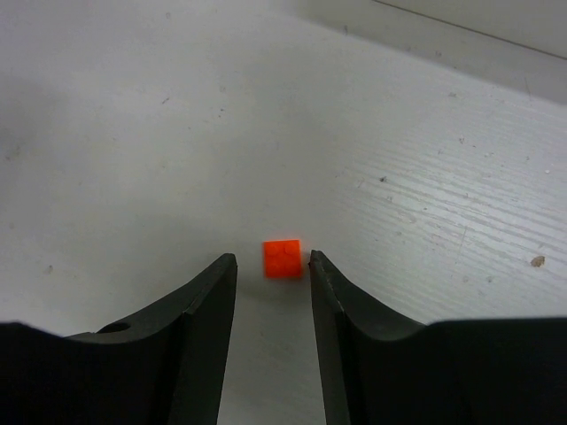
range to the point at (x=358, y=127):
0.157 meters
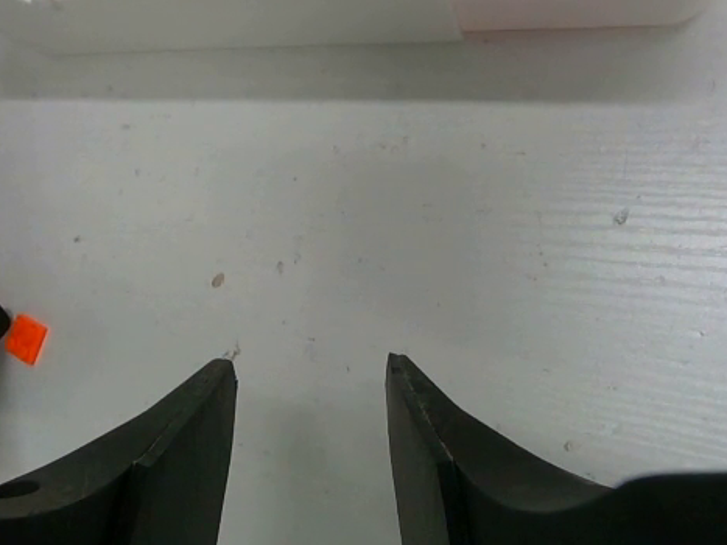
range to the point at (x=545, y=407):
0.171 meters
